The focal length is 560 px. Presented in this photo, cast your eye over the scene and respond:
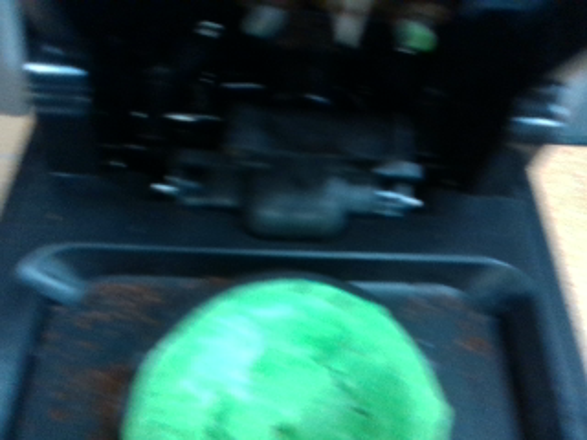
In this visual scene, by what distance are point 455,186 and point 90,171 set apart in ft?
0.273

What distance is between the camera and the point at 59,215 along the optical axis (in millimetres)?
114

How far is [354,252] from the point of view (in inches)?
4.70

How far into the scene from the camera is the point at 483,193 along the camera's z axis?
0.132m

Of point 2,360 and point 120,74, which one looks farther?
point 120,74

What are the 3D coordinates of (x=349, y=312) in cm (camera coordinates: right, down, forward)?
(0.9, 1.8, 10.9)

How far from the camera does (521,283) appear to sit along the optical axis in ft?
0.400

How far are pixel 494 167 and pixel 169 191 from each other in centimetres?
7.2

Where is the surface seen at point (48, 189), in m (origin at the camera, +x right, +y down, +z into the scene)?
(-0.053, -0.006, 0.117)

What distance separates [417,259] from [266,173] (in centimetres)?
3.7

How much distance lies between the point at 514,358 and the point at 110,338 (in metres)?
0.082

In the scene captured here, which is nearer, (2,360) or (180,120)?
(2,360)

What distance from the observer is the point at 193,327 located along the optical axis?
10.2 centimetres

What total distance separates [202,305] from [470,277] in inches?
2.33

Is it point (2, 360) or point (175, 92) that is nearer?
point (2, 360)

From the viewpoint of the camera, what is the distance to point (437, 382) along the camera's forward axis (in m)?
0.116

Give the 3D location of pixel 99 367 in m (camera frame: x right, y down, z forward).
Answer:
(-0.038, 0.028, 0.106)

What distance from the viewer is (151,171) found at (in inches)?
4.95

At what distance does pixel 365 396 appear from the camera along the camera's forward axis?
0.105 metres

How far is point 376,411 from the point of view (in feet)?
0.338

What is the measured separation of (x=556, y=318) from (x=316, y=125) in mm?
65
